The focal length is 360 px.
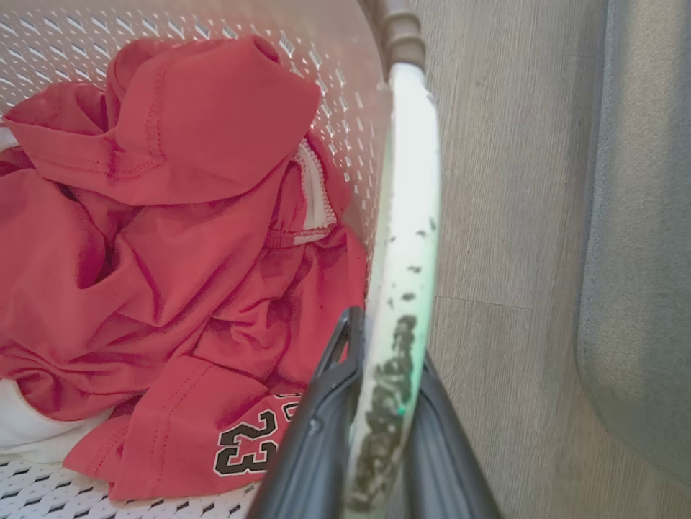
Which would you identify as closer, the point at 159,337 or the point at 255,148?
the point at 255,148

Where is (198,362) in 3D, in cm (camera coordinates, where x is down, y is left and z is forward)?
(5.1, 7.3, 18.0)

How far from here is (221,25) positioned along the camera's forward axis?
16.0 cm

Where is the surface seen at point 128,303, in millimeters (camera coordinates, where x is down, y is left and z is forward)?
(21, 102, 173)

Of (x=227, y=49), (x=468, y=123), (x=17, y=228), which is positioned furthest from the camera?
(x=468, y=123)

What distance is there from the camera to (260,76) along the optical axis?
137 millimetres

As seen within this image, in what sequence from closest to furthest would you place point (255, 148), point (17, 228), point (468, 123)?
point (255, 148), point (17, 228), point (468, 123)

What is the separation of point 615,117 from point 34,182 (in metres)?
0.362

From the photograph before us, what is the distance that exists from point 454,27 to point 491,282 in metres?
0.331

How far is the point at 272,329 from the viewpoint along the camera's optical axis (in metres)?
0.190

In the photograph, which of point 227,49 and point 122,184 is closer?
point 227,49

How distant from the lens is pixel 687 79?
0.179 meters

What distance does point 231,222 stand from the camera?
169 mm

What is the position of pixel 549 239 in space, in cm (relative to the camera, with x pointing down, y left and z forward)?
(-2.4, -24.3, 40.2)

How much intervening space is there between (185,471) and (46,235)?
0.126 m

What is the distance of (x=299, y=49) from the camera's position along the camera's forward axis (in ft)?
0.491

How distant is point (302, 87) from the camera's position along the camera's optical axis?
0.476ft

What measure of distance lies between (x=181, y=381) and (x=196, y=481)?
0.043 meters

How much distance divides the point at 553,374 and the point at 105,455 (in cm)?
41.6

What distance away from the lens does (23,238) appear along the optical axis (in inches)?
6.98

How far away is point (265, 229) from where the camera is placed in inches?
6.88

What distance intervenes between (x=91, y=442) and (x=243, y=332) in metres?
0.080

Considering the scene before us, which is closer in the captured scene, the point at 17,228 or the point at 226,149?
the point at 226,149
